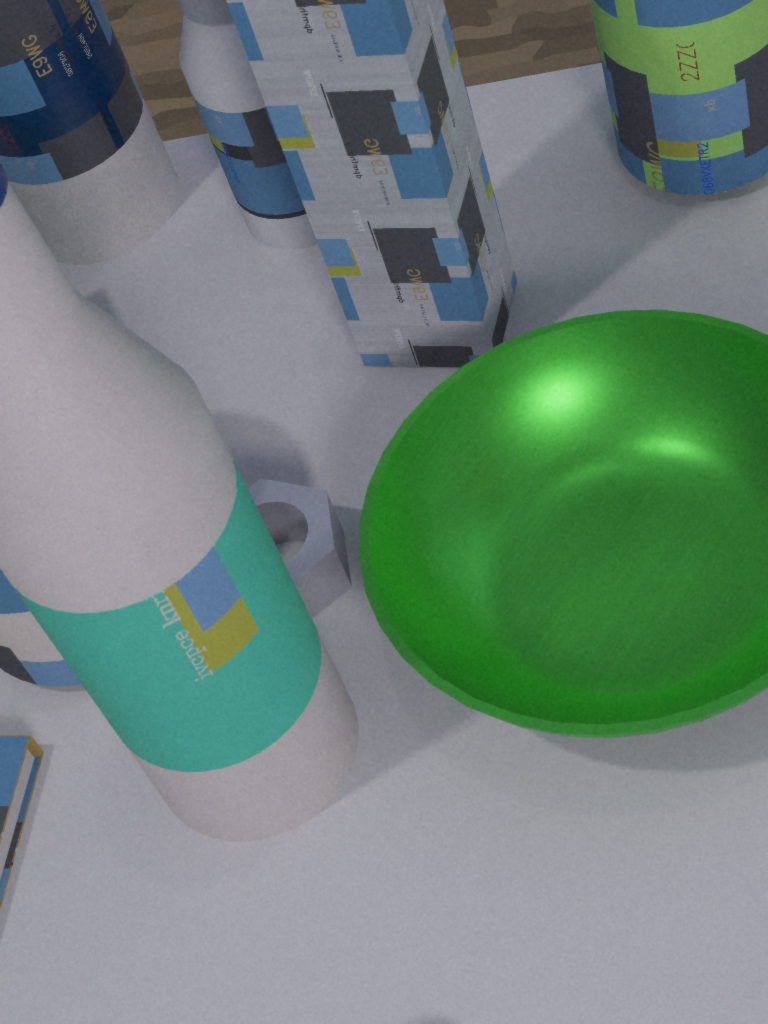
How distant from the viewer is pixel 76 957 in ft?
1.615

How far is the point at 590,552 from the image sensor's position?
1.726ft

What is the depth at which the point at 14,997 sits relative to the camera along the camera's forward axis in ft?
1.606

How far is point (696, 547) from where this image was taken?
0.518 m

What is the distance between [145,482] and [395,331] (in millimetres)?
201

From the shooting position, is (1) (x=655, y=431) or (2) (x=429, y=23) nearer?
(2) (x=429, y=23)

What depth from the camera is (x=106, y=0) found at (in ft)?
6.618

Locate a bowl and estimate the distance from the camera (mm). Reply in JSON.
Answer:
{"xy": [583, 526], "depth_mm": 532}

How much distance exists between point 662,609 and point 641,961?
0.334ft

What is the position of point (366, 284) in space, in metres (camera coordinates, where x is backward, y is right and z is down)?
(-0.563, -0.005, -0.070)

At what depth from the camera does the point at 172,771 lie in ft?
1.554

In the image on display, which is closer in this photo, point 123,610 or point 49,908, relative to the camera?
point 123,610

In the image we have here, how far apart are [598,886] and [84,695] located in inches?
6.63

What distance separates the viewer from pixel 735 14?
21.42 inches

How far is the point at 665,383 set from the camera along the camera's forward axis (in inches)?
21.12

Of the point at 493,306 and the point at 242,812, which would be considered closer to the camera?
the point at 242,812

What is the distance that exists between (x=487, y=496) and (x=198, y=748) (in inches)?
5.00

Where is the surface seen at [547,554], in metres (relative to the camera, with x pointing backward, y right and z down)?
(-0.529, 0.047, 0.012)
